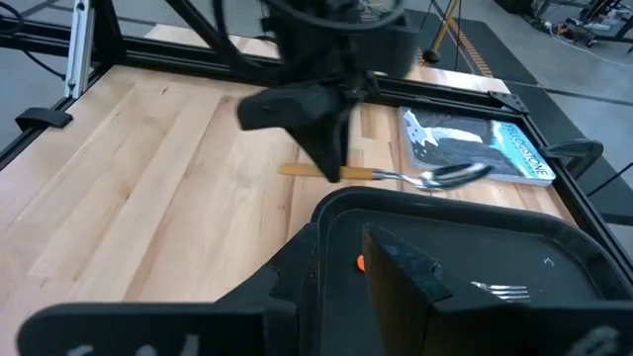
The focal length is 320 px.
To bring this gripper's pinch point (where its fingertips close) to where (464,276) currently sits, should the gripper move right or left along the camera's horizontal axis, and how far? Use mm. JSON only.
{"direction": "right", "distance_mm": 155}

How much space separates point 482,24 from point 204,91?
12.792ft

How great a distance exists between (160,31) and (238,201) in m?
0.451

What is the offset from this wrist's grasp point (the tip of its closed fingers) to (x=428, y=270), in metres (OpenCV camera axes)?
(0.015, 0.002, -0.037)

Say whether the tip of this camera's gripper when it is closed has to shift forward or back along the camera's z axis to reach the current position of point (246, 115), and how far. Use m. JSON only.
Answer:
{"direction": "forward", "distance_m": 0.100}

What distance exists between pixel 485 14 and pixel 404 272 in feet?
15.001

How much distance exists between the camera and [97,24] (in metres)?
0.482

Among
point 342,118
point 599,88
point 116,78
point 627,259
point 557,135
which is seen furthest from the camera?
point 599,88

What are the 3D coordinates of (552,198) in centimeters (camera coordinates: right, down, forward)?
(34.4, 2.7, 45.8)

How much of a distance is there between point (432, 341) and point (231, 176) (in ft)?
1.201

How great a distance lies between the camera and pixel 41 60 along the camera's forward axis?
0.507 m

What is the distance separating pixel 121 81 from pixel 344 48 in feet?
1.397

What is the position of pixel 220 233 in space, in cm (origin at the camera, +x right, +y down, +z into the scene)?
(-10.3, 5.9, 34.7)

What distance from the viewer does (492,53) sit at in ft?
9.611

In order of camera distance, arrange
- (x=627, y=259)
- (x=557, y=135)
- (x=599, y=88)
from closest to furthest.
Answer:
(x=627, y=259) < (x=557, y=135) < (x=599, y=88)

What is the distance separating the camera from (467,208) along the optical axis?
0.397 metres

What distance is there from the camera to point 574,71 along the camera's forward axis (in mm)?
2929

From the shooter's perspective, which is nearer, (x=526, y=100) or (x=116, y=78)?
(x=116, y=78)

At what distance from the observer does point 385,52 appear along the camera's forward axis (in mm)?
230

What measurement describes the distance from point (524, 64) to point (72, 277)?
3547 millimetres

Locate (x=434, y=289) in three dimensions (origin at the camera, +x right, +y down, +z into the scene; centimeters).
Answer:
(2.4, 2.2, 6.4)

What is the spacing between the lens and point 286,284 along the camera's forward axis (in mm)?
65

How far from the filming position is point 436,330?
0.199 ft

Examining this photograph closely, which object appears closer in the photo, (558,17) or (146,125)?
(146,125)

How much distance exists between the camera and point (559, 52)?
10.535 ft

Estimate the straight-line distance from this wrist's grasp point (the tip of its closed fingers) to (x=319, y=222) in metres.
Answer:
0.244

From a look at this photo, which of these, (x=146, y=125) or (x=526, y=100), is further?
(x=526, y=100)
